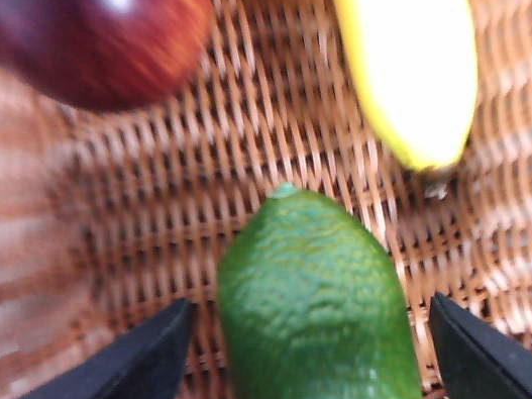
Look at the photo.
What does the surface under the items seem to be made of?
It seems to be made of woven wicker or a similar brown material.
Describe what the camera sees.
The camera looks down into a brown woven basket holding a few items that look like produce. A shiny green one is at the bottom centre, a dark red rounded one is at the top left, and a yellow elongated one is at the top right. Two dark gripper fingertips show near the bottom, on either side of the green item.
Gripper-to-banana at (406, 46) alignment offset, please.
right: 0.03 metres; up: 0.07 metres
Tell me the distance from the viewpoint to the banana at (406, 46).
0.13 metres
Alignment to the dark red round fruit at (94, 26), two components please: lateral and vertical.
left: 0.05 metres; up: 0.07 metres
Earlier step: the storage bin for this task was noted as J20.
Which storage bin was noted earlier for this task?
J20
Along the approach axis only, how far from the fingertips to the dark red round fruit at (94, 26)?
0.01 metres
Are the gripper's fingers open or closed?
Open
